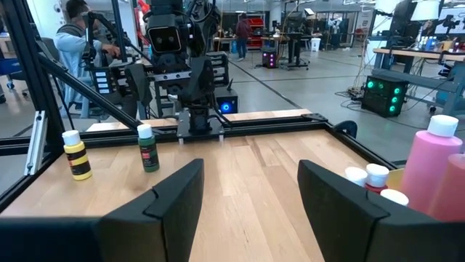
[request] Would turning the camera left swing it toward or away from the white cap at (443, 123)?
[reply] away from
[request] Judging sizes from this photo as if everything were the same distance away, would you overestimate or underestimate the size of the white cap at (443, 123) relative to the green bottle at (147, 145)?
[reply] overestimate
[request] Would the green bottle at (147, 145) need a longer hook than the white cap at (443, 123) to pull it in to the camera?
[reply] yes
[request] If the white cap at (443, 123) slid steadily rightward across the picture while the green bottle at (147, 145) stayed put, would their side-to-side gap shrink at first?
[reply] no
